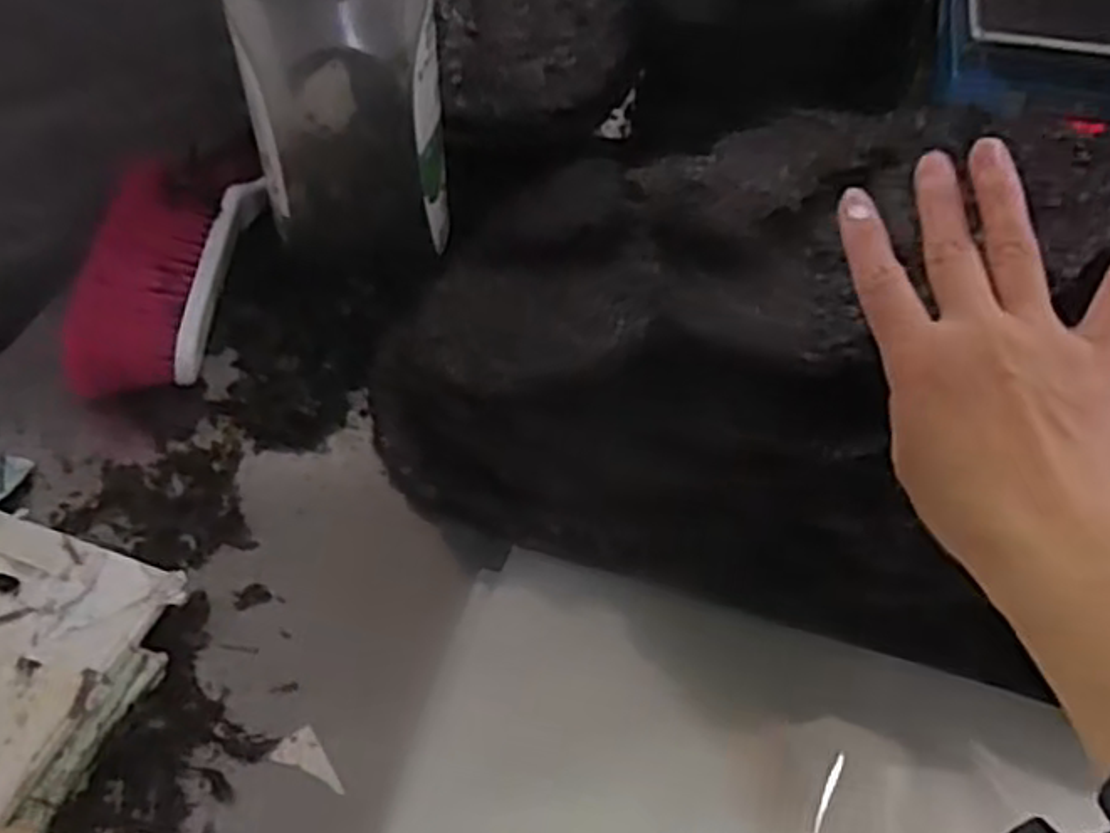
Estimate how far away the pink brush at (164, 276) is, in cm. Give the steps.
Edges: (204, 160), (107, 398)
True span across the line of sight: about 16.1 cm
Span in pixels = sqrt((204 - 107)^2 + (398 - 160)^2) = 257 px
Focal length: about 1030 px
Distance from the camera = focal length * true span / span in pixels = 1030 * 16.1 / 257 = 64.5 cm
